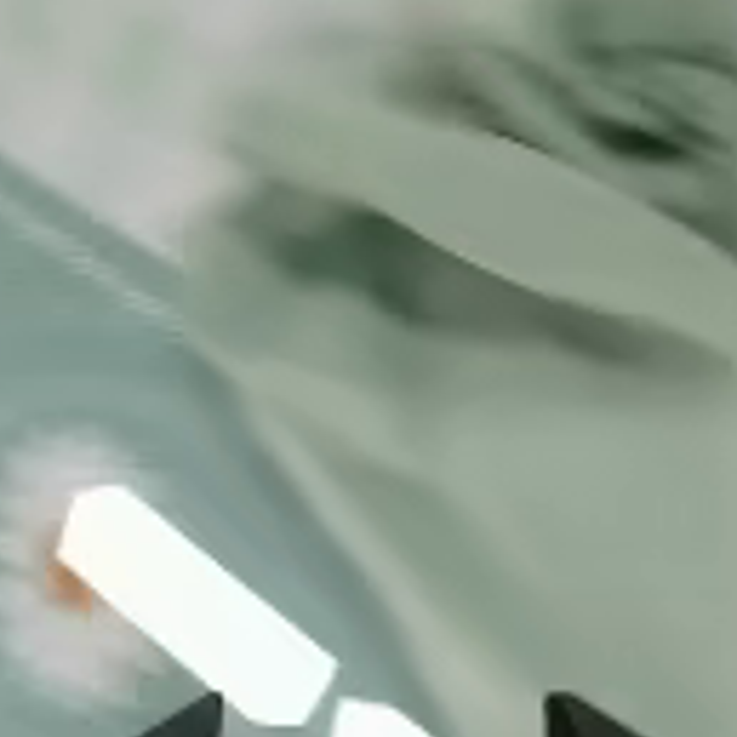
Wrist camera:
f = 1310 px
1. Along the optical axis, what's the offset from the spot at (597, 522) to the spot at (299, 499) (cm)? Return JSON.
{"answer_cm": 8.0}
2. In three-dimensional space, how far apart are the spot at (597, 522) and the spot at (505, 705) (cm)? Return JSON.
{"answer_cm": 7.0}
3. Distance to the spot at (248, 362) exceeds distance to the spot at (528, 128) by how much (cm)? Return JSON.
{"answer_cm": 8.0}
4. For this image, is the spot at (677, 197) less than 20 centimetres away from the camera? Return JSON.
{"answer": false}
